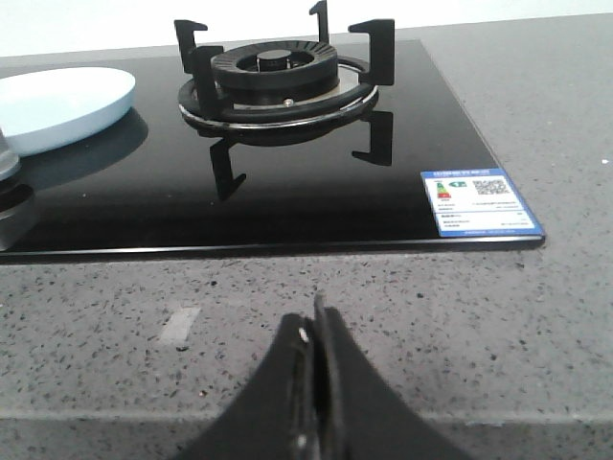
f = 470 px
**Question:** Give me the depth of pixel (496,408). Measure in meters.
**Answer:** 0.153 meters.

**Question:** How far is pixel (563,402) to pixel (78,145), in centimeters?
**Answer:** 34.6 centimeters.

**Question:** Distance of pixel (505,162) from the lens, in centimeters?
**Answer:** 29.7 centimeters.

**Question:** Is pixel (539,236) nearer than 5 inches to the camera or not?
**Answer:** No.

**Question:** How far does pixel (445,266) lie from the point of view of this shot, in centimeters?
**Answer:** 21.4 centimeters.

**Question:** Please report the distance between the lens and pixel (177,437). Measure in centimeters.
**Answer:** 15.5 centimeters.

